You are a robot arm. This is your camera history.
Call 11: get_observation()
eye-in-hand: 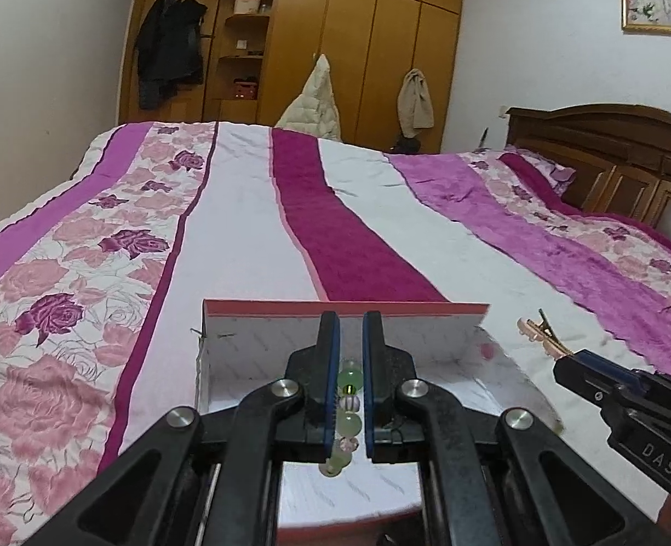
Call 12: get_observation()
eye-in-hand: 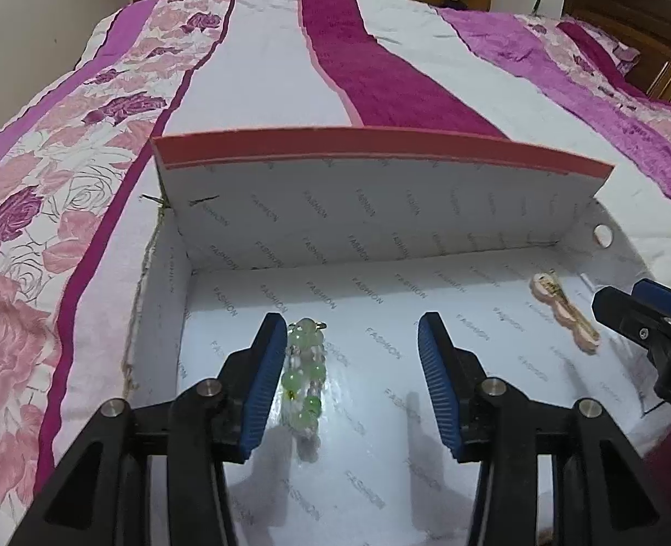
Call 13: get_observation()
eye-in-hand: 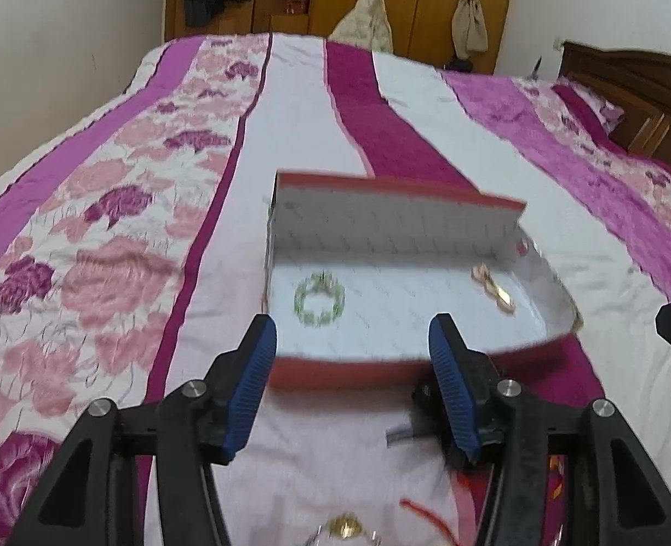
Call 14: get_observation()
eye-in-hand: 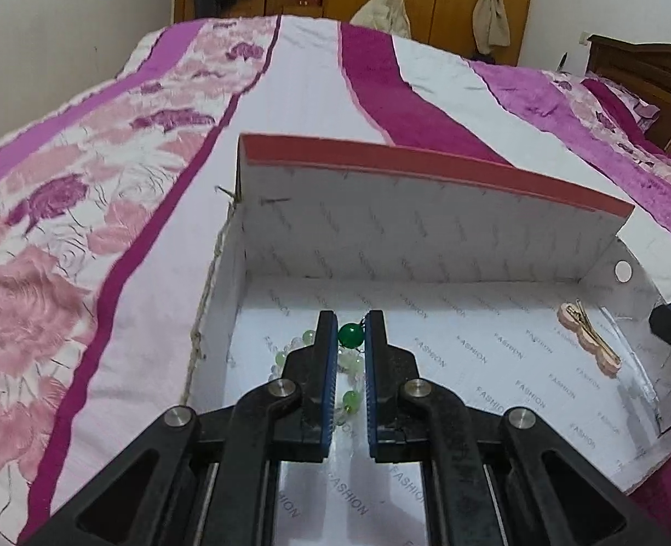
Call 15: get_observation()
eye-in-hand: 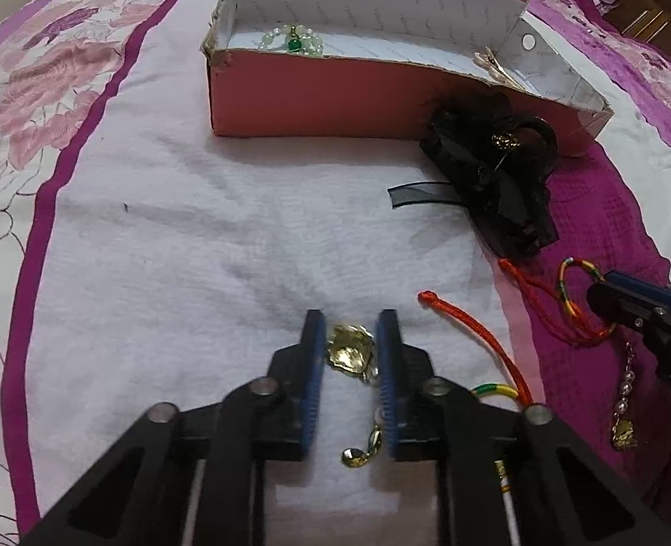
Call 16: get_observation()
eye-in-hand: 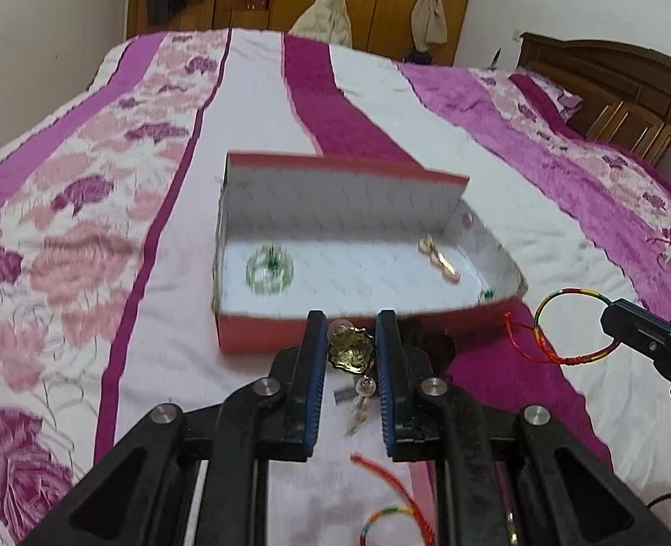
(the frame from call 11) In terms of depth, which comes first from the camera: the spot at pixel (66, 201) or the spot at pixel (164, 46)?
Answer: spot at pixel (66, 201)
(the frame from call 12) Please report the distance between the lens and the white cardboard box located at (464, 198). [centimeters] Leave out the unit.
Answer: 17.6
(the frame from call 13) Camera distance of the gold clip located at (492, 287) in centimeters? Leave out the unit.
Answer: 33.3
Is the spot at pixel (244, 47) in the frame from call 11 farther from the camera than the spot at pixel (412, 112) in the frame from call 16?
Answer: Yep.
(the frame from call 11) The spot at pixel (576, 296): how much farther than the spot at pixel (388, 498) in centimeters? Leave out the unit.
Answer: 32.5
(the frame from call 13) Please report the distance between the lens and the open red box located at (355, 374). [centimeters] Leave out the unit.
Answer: 21.2
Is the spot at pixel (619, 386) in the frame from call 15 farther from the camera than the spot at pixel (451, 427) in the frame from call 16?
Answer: Yep.
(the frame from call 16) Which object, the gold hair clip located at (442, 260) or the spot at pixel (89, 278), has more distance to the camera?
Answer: gold hair clip located at (442, 260)
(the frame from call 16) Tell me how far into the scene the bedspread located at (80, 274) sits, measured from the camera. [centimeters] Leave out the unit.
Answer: 25.5
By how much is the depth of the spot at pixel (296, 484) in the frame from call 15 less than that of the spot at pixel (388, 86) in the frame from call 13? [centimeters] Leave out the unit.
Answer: 90.2
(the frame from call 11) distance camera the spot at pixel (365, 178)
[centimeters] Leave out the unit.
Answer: 109.9
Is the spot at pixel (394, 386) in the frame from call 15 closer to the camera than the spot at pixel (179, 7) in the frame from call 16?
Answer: Yep.
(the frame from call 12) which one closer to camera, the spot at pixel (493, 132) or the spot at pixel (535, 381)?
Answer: spot at pixel (535, 381)
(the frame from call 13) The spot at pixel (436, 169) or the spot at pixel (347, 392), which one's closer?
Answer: spot at pixel (347, 392)
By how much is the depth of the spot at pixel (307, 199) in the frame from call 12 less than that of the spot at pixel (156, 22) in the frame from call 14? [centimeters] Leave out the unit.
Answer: 171.1
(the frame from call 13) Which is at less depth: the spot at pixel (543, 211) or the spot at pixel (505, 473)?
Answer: spot at pixel (505, 473)
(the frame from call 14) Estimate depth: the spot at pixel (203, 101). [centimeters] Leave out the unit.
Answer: 45.2
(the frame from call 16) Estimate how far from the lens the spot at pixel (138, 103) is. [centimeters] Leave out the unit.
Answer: 61.1
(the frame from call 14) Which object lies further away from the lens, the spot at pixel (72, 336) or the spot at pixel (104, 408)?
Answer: spot at pixel (72, 336)
